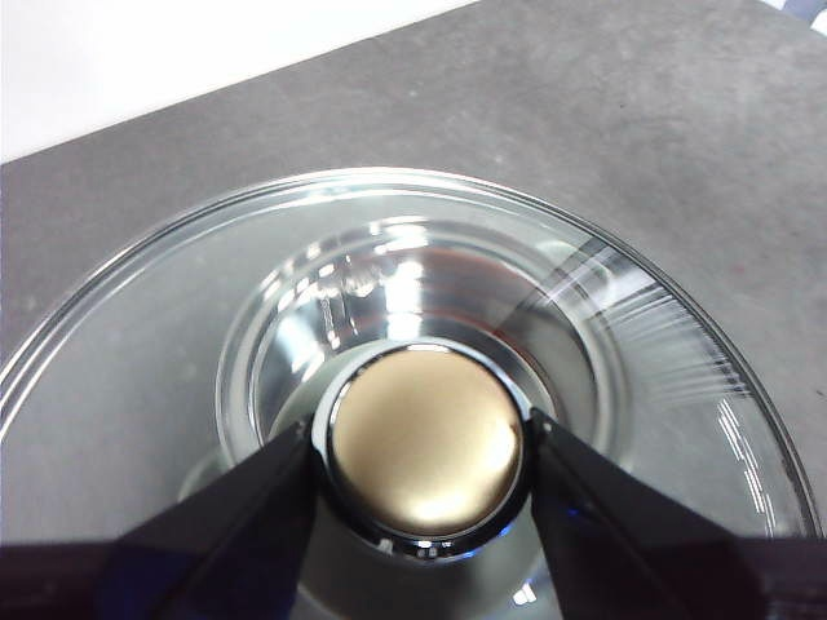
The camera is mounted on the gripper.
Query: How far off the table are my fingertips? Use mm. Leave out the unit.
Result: 316
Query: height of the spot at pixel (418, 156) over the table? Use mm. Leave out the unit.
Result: 0
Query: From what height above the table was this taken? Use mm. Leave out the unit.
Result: 439
